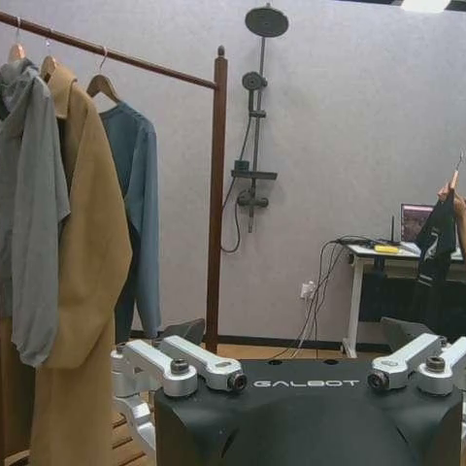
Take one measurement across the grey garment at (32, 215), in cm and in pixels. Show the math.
Physical size ~ 70.8 cm
Edge pixels: (27, 59), (38, 365)
Size in the image = sqrt((38 - 27)**2 + (365 - 59)**2) = 306 px
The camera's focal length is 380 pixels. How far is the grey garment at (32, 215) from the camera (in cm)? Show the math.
Distance = focal length * physical size / size in the image = 380 * 70.8 / 306 = 87.9 cm
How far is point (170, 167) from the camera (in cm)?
239.6
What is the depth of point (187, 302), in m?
2.50
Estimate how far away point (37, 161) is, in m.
0.86
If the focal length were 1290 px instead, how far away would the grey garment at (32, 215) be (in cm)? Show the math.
Distance = focal length * physical size / size in the image = 1290 * 70.8 / 306 = 298.5 cm
